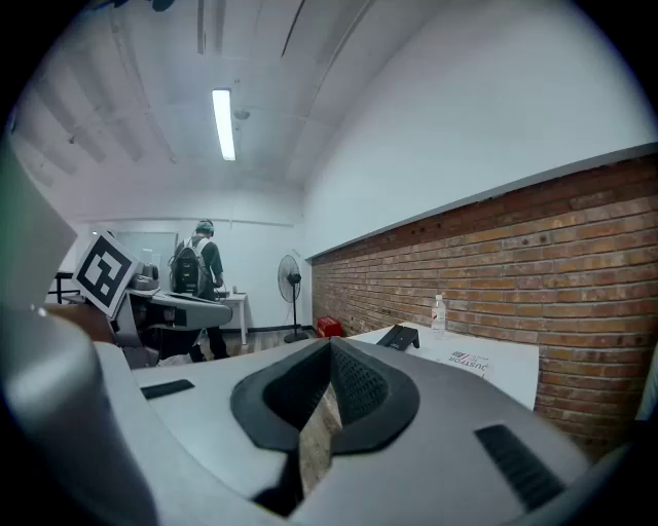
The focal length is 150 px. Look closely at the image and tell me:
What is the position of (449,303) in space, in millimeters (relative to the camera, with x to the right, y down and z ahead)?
(676, 237, 739)

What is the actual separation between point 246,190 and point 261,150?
2.897 ft

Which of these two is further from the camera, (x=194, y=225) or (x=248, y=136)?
(x=194, y=225)

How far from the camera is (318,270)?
8.962ft

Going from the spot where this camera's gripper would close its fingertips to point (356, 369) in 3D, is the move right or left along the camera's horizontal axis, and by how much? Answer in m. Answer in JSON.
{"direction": "right", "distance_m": 0.021}

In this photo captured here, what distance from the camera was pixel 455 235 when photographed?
72.3 cm

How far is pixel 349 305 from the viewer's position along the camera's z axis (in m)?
1.736

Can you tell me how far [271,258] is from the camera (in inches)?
115.30

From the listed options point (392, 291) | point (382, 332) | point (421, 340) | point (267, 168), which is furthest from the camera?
point (267, 168)

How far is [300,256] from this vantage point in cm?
314.4

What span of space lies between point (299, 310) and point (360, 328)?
69.78 inches

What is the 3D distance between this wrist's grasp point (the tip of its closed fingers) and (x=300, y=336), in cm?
272.7

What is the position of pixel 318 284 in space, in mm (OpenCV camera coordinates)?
(-213, 393, 2710)

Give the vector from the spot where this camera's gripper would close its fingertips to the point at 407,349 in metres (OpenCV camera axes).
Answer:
(0.356, 0.345, 0.499)

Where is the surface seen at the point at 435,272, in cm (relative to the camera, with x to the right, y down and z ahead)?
(63.8, 6.7, 83.9)

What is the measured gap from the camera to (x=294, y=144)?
7.360 feet

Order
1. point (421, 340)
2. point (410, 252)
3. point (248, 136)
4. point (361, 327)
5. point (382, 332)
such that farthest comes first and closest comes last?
point (248, 136), point (361, 327), point (410, 252), point (382, 332), point (421, 340)

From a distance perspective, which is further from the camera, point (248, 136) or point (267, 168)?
point (267, 168)

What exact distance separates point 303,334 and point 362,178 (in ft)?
8.435

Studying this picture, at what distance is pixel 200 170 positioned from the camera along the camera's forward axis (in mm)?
2418

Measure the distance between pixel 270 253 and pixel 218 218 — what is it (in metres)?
1.259

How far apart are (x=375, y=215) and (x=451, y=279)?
70.6cm

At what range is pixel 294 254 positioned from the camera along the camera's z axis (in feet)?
10.188

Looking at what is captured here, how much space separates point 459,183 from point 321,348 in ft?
2.939

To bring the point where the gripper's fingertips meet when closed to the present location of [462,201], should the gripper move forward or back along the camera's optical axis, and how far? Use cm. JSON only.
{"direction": "forward", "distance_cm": 49.0}

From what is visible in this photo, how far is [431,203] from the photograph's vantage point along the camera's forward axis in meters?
0.728

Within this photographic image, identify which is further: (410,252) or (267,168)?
(267,168)
